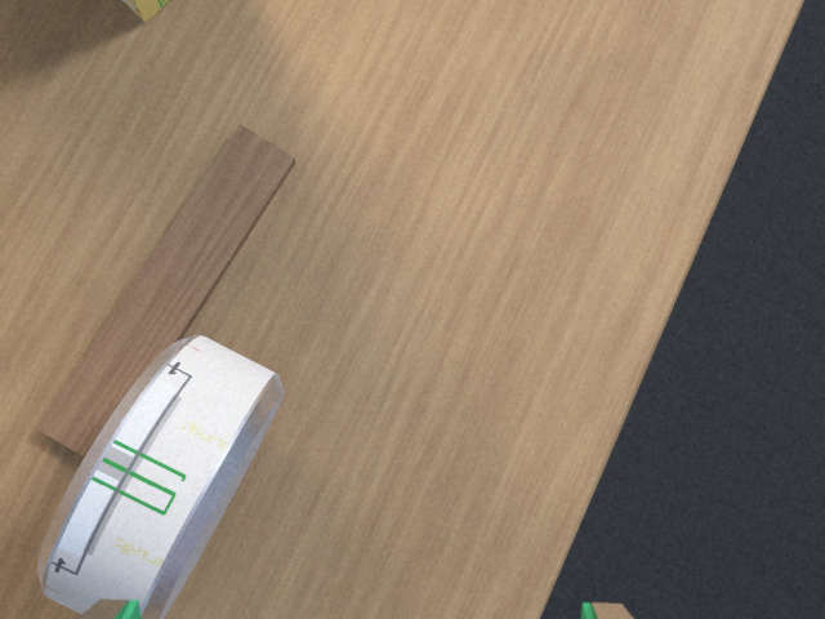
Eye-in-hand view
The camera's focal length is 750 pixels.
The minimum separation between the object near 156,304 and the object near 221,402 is 0.4 in.
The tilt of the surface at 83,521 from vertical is 77°.
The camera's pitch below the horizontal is 81°.
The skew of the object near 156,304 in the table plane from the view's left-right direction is 59°.
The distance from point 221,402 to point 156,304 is 3.2 in.
